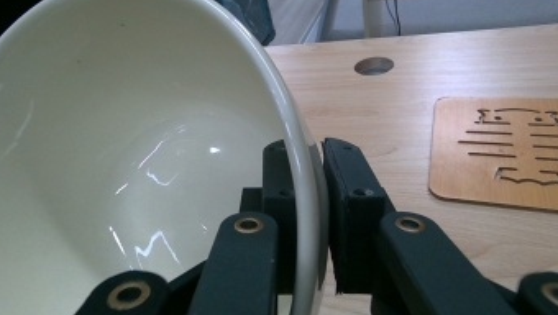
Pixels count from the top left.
(1) How much distance separates the camera from the point at (409,68)?
Solution: about 16.9 inches
(2) How far off is the point at (483,64) from whoever took this picture?
Solution: about 15.8 inches
(3) I need to know which of the point at (483,25) and the point at (361,133) is farther from the camera.
Solution: the point at (483,25)
(4) How much further from the lens than the point at (452,94) is the point at (256,18)?
Solution: about 64.4 inches
(5) camera to the point at (435,81) distance pls
Solution: about 15.6 inches
(6) I need the actual distance from the point at (435,81) to the point at (256,18), not the on-screen one.
Solution: about 70.2 inches
